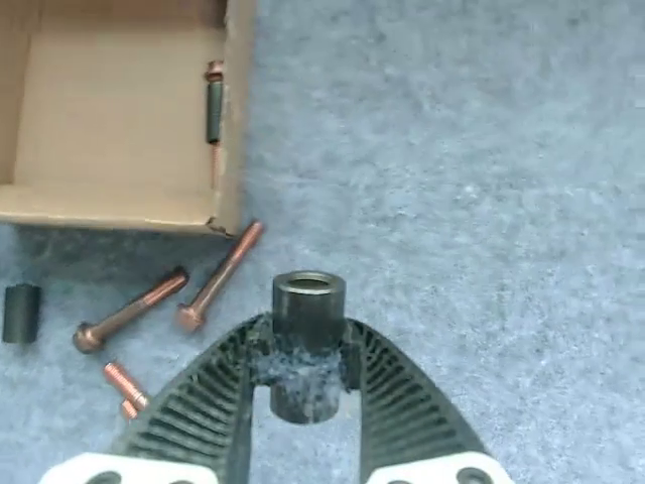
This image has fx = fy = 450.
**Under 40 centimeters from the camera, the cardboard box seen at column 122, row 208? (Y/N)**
Y.

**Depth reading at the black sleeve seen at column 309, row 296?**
10.3 centimeters.

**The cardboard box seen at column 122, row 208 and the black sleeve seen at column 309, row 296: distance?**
18.8 centimeters.

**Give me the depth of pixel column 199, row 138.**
28.3 centimeters.

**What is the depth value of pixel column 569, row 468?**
25.0 centimeters.

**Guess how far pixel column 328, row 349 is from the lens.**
10.8 centimeters.

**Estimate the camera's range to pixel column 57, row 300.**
28.6 centimeters.

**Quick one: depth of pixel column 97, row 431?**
27.7 centimeters.

